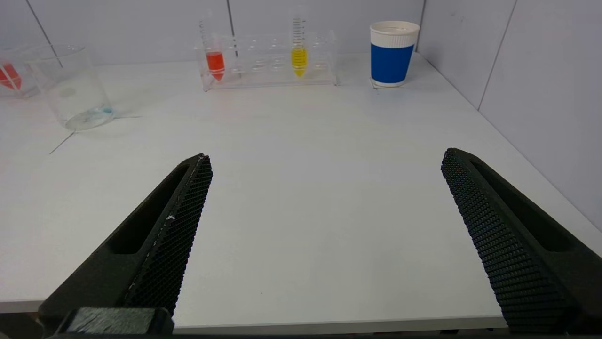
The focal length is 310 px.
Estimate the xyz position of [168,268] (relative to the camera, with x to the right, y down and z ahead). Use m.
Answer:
(-0.037, 0.026, 0.084)

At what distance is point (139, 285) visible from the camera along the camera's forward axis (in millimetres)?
70

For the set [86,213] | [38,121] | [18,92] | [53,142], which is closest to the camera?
[86,213]

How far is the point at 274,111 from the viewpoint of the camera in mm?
468

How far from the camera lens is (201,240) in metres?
0.278

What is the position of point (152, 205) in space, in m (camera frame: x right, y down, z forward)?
(-0.046, 0.010, 0.093)

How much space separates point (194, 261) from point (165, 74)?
489 mm

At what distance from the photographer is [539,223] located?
3.30 inches

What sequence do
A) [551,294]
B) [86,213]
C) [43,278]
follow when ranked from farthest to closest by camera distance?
[86,213]
[43,278]
[551,294]

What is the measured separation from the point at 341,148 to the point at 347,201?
9.7 cm

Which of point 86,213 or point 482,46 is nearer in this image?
point 86,213

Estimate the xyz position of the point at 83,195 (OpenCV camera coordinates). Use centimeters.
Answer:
(-24.2, 2.4, 33.5)

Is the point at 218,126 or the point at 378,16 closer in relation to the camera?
the point at 218,126

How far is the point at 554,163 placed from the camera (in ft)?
1.030

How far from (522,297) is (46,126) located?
60.1cm

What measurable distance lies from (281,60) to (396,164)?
318 mm

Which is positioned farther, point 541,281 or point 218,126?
point 218,126

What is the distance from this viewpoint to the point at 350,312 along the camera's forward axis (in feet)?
0.719

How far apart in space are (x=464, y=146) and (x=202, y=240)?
0.322 meters

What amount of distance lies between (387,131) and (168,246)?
14.49 inches

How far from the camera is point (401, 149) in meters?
0.377

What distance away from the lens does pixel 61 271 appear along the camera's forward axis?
25.7cm

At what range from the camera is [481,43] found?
1.413 ft
